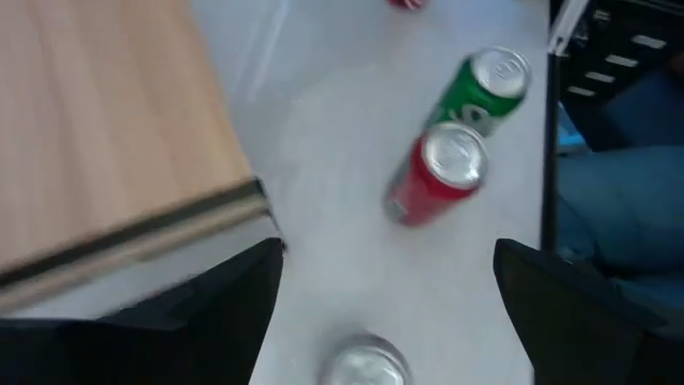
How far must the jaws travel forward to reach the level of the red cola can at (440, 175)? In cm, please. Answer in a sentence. In the pointing direction, the distance still to close between the jaws and the red cola can at (440, 175) is 15.5 centimetres.
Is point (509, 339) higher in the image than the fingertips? No.
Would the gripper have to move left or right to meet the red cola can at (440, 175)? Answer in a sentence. In the photo, the red cola can at (440, 175) is found to the right of the gripper.
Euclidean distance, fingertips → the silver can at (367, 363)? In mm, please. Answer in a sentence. The gap between the jaw tips and the silver can at (367, 363) is about 137 millimetres.
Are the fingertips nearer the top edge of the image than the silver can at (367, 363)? Yes.
